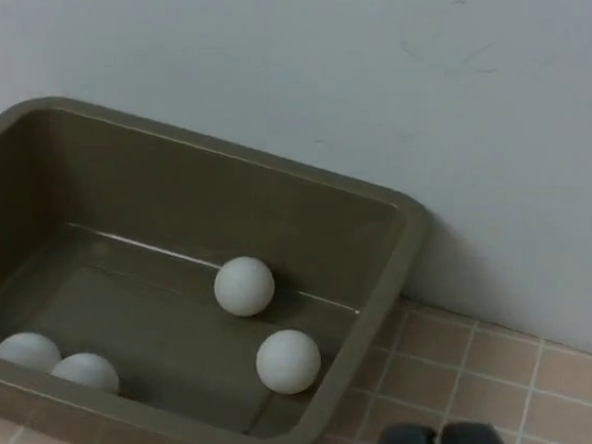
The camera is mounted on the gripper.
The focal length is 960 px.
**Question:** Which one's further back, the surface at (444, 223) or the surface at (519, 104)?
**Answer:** The surface at (444, 223).

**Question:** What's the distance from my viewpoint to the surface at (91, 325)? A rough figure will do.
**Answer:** 664 mm.

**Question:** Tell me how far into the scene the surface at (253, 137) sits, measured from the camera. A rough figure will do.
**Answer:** 634 mm.

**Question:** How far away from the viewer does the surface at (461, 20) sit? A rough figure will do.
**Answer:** 506 mm.

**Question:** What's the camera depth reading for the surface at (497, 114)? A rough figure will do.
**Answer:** 536 mm.

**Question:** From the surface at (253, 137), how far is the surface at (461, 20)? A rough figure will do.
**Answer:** 179 mm.

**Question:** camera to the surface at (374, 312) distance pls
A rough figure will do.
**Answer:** 523 mm.

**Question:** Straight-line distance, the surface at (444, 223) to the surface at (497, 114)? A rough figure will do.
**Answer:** 98 mm.

